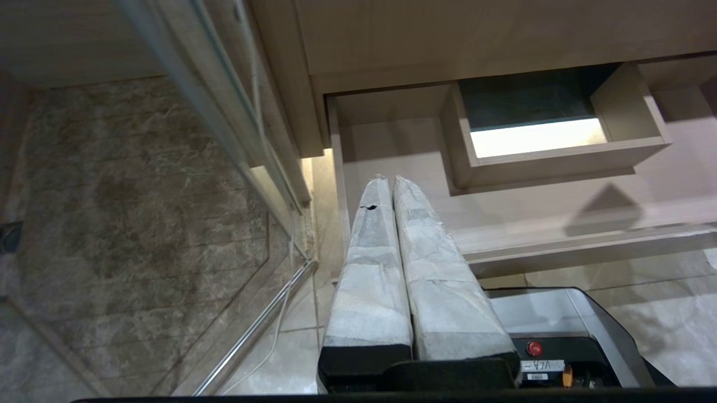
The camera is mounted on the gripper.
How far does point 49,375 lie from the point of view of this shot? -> 90.9 cm.
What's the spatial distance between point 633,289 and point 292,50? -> 107.0 cm.
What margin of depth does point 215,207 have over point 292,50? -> 48.1 cm.
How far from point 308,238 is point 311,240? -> 1.0 cm.
